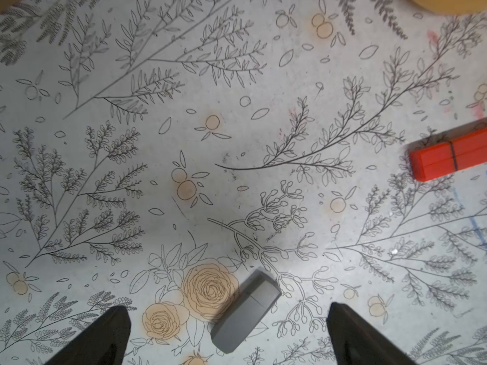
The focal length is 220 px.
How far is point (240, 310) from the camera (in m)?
0.14
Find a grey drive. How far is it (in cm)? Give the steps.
Location: (245, 311)
Edges: (217, 347), (272, 280)
Apparent size = √((272 - 217)² + (347 - 280)²) = 87 px
True size ≈ 5.5 cm
Depth = focal length × true size / apparent size = 220 × 5.5 / 87 = 13.9 cm
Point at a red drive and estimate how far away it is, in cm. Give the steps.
Location: (471, 148)
Edges: (465, 134), (475, 165)
Apparent size = √((475 - 465)² + (165 - 134)²) = 33 px
True size ≈ 1.7 cm
Depth = focal length × true size / apparent size = 220 × 1.7 / 33 = 11.3 cm
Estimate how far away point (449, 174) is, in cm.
12.4
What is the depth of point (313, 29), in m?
0.12
